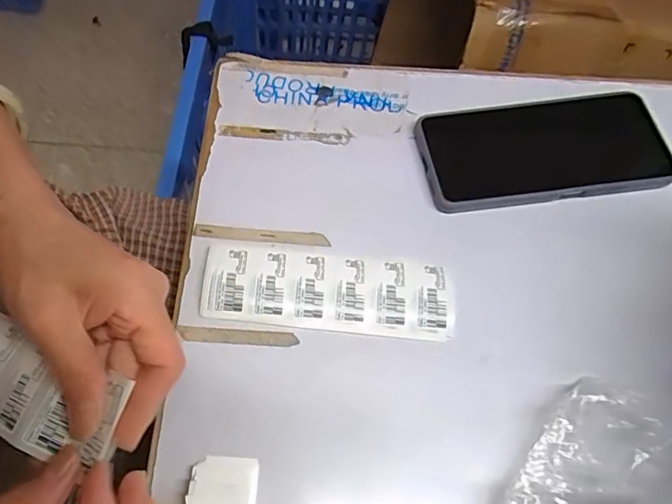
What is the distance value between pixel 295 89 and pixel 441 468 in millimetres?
287

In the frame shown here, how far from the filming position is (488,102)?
399 millimetres

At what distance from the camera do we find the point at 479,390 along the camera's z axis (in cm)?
32.2

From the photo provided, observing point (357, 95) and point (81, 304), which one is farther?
point (357, 95)

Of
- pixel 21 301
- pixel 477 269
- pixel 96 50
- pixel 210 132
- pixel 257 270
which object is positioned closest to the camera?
pixel 21 301

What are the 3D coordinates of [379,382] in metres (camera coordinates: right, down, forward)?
(0.025, 0.081, 0.316)

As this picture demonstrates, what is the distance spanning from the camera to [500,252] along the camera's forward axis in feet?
1.460

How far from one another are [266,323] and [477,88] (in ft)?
0.786

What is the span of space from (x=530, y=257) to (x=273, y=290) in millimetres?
232

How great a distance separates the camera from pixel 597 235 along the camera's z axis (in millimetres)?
420

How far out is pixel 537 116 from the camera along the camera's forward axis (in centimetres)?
40.6

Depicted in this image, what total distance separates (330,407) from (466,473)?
0.085 m

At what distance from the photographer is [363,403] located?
1.016ft

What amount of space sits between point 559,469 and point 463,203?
171mm

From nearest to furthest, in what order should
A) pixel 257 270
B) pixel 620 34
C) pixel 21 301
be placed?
pixel 21 301
pixel 257 270
pixel 620 34

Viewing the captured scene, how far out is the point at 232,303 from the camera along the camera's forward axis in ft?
1.025

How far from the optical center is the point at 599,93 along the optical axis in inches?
16.27

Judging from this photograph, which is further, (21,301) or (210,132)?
(210,132)

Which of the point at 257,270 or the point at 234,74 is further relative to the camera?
the point at 234,74

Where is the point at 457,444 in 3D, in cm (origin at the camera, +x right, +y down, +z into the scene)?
(7.0, 11.4, 30.6)

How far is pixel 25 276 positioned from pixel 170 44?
4.696 feet

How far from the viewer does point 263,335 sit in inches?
12.35

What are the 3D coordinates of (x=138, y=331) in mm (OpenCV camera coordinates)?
(-87, 35, 208)
